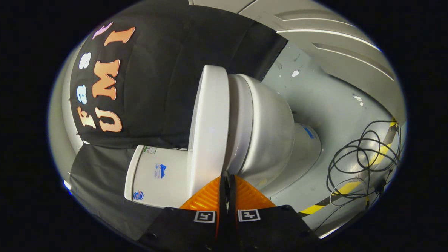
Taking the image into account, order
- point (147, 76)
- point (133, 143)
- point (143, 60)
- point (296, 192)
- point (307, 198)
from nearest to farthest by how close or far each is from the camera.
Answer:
point (307, 198)
point (296, 192)
point (143, 60)
point (147, 76)
point (133, 143)

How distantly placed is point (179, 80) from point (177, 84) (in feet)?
0.140

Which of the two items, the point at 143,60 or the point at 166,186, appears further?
the point at 143,60

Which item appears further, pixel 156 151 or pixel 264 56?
pixel 264 56

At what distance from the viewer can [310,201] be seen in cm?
30.3

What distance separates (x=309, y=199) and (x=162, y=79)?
1.338 meters

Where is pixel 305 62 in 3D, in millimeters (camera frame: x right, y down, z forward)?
(502, -454, 517)

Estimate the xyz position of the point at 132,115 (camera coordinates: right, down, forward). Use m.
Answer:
(-0.979, -0.131, 1.018)

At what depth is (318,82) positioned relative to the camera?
1.424 ft

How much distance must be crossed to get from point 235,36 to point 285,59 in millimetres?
463

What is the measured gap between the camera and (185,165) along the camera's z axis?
56.9 cm

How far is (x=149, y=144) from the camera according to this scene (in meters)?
1.307

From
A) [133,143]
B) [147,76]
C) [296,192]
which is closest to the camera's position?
[296,192]

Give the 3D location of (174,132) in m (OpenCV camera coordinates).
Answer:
(-0.577, 0.093, 1.341)

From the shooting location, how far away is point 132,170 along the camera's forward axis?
1.360ft

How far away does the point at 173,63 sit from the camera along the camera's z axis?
80.7 centimetres

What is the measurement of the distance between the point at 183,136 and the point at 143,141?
1.778 feet

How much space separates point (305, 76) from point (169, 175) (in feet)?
3.075

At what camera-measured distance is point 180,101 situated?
1080mm

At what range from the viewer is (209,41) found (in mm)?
732

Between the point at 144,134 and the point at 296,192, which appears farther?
the point at 144,134

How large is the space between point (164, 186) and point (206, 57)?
1.048 metres

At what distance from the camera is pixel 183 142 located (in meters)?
1.480
